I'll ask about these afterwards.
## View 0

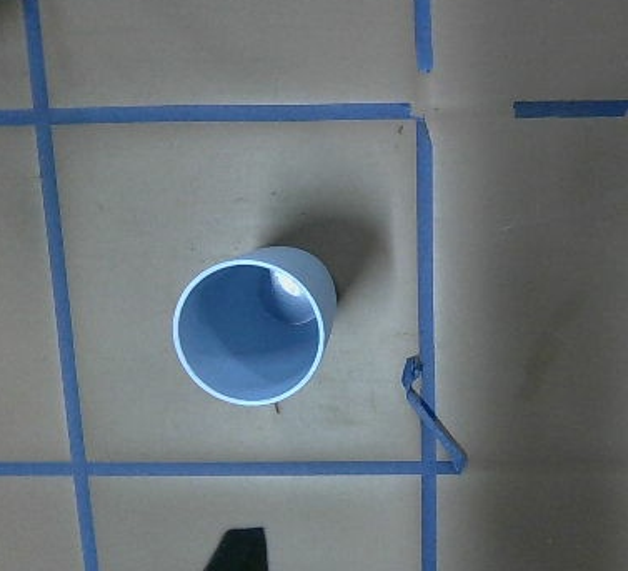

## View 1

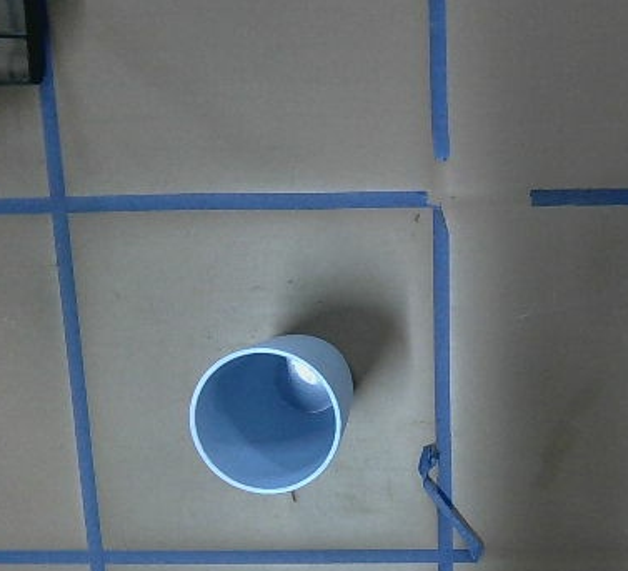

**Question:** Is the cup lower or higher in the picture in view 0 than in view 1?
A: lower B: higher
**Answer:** B

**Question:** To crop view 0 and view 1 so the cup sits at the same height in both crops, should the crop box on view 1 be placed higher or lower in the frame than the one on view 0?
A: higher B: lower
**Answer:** B

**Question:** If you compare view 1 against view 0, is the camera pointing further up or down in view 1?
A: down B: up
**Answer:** B

